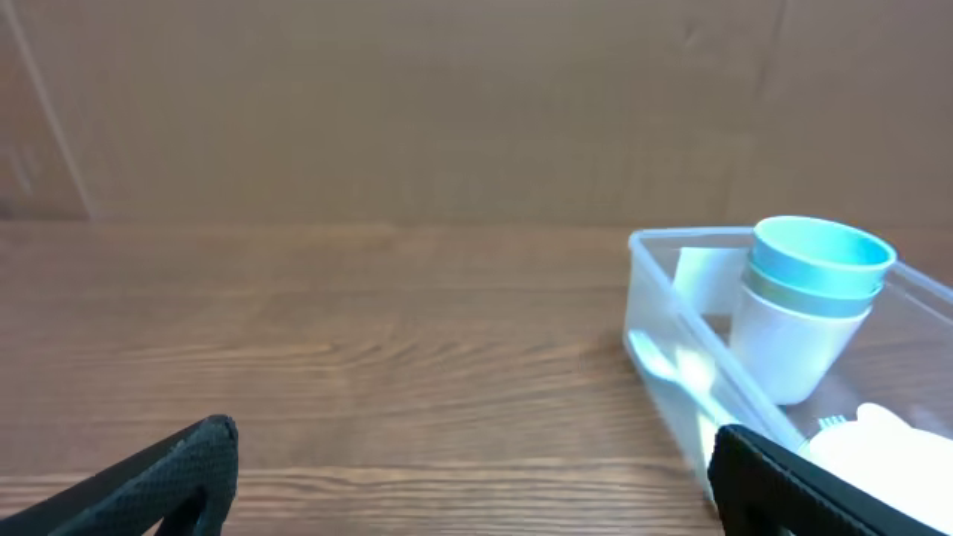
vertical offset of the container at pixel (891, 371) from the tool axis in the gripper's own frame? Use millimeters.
down: 145 mm
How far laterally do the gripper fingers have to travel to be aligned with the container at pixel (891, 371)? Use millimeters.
right: 298 mm
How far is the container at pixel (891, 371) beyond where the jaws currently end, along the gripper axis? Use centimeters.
20.8 cm
